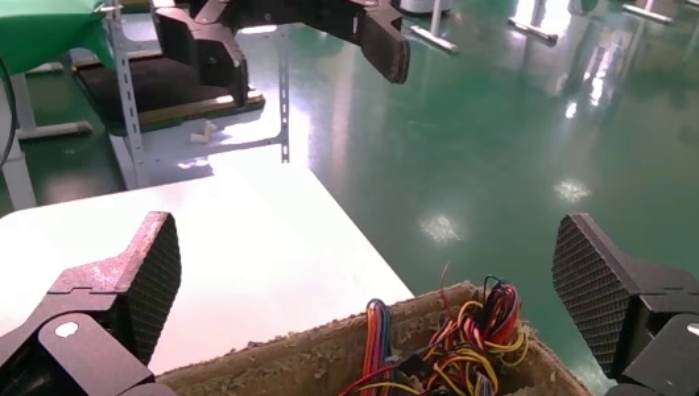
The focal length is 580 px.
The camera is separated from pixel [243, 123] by 1.9 m.
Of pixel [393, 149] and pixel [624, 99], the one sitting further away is pixel [624, 99].
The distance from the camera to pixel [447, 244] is 2.0 m.
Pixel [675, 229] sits 2.2 m from the camera.
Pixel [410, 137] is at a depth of 2.6 m.
